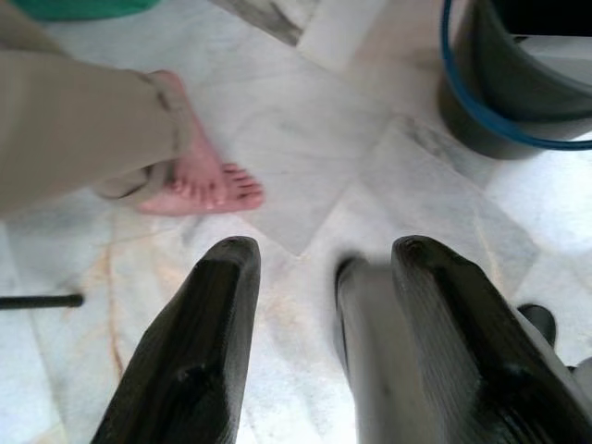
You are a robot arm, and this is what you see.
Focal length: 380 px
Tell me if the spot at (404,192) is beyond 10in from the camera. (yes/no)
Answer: Yes
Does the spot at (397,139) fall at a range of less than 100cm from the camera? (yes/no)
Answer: Yes
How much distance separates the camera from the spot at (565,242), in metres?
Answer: About 0.614m
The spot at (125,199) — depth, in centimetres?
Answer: About 56.9cm
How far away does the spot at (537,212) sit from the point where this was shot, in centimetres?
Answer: About 62.5cm
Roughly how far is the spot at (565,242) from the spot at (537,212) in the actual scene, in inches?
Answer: About 2.5in
